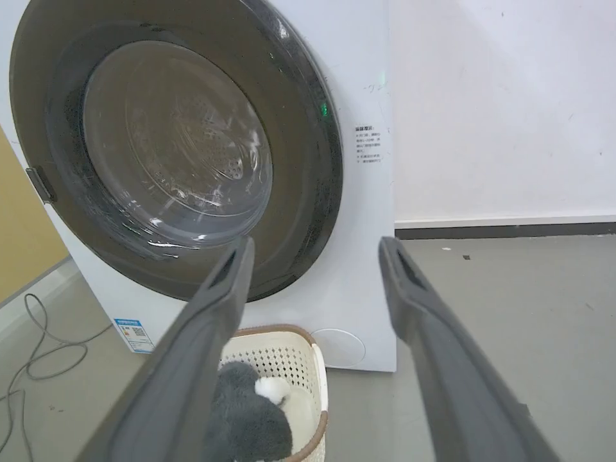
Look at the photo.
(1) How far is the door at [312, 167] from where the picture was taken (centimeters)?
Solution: It's roughly 37.7 centimeters from the lens.
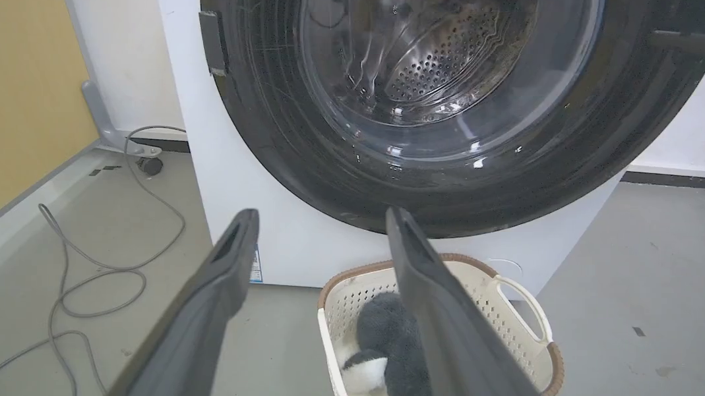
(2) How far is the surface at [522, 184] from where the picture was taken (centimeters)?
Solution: It's roughly 43.0 centimeters from the lens.
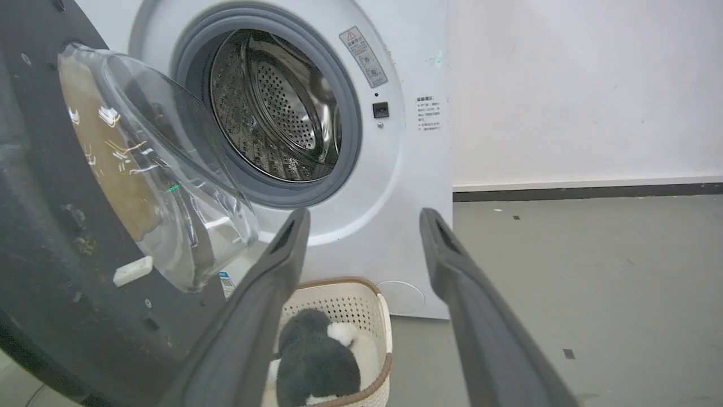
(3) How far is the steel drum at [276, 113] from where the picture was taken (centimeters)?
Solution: It's roughly 86.6 centimeters from the lens.
